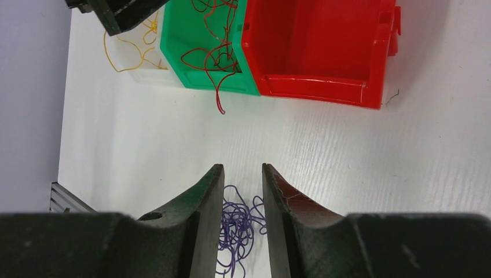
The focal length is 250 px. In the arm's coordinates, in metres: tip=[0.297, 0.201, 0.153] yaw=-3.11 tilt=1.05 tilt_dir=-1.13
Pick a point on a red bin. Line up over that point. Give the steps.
Red bin: pixel (319, 43)
Going straight down, the gripper lands at: (320, 159)
Gap right in the picture ≈ 0.003 m
Gap up in the picture ≈ 0.124 m
Picture right, in the arm's axes = (cos(yaw), sin(yaw)) = (cos(-3.11), sin(-3.11)) = (-1.000, -0.032)
Picture up, in the arm's axes = (-sin(yaw), cos(yaw)) = (0.032, -1.000)
Move = gap right × picture right + gap up × picture up = 0.003 × (-1.000, -0.032) + 0.124 × (0.032, -1.000) = (0.001, -0.124) m
Target = tip + move = (0.297, 0.201) + (0.001, -0.124) = (0.298, 0.077) m
Length of the move = √(0.001² + (-0.124)²) = 0.124 m
Already lined up (within 0.02 m)? 0.124 ≥ 0.02, so no
